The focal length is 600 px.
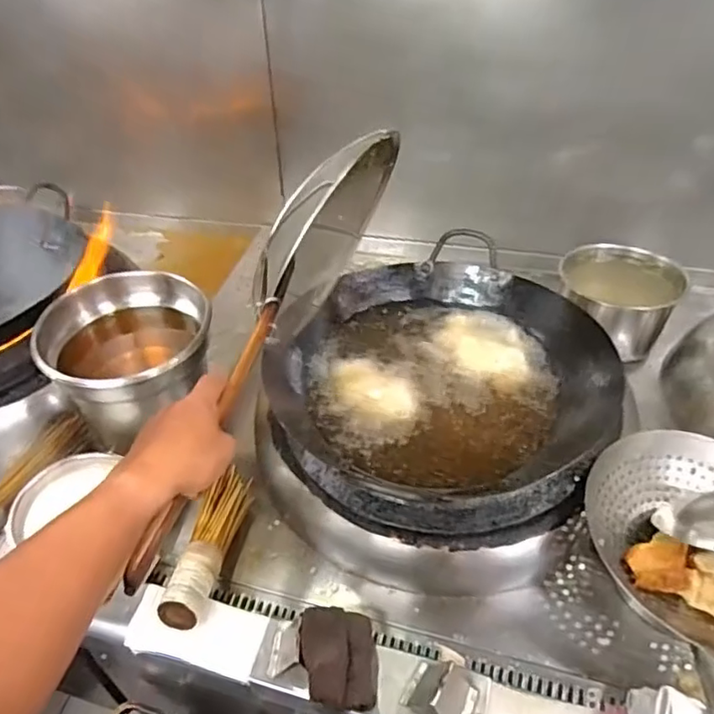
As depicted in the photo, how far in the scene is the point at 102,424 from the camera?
0.84 meters

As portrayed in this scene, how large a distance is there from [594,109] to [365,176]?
2.298 feet

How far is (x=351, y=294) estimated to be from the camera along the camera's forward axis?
3.048ft

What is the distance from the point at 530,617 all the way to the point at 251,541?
1.252 ft

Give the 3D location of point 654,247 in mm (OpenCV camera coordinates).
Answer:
(643, -231, 1410)

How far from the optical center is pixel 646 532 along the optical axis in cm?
76.1

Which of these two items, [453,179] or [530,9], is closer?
[530,9]

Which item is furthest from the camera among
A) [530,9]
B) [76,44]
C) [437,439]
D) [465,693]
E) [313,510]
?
[76,44]

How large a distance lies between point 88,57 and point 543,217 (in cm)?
118.3

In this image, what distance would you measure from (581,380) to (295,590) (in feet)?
1.49

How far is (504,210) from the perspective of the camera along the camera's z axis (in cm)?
142.8

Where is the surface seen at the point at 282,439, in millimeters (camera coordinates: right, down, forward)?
(-104, 116, 818)

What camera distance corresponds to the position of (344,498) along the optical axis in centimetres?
75.3

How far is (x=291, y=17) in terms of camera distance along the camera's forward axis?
1.09 m

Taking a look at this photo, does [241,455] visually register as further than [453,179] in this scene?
No

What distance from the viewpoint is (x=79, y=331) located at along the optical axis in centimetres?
83.6

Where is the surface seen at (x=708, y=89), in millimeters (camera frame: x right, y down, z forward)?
(637, -482, 1227)

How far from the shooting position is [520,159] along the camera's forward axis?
1.36 metres

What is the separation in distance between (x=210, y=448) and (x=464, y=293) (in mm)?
590

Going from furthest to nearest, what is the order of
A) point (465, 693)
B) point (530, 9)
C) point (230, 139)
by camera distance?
point (230, 139)
point (530, 9)
point (465, 693)

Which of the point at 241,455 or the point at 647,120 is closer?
the point at 241,455

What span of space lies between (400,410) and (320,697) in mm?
353

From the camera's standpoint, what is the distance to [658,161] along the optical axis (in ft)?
4.36
